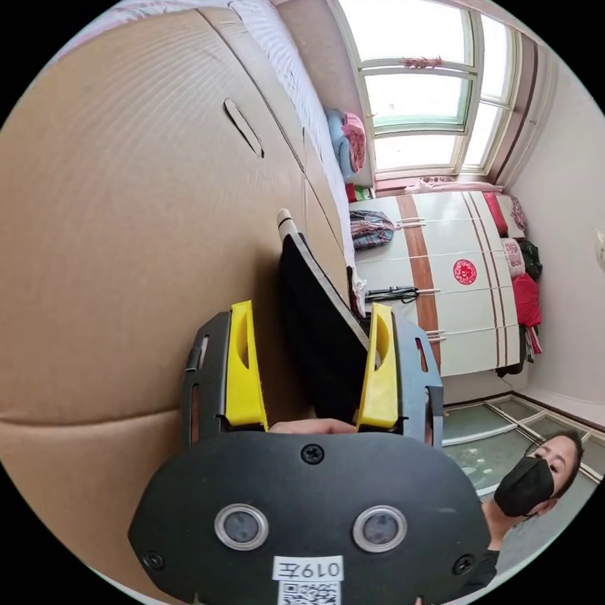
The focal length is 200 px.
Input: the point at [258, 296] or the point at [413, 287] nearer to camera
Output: point at [258, 296]
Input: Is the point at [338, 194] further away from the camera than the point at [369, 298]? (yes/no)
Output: No
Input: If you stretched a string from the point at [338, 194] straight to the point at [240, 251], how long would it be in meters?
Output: 1.78
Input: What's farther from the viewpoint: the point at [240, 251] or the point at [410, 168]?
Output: point at [410, 168]
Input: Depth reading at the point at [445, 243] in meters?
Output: 2.67
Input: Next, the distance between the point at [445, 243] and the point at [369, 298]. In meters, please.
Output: 1.65
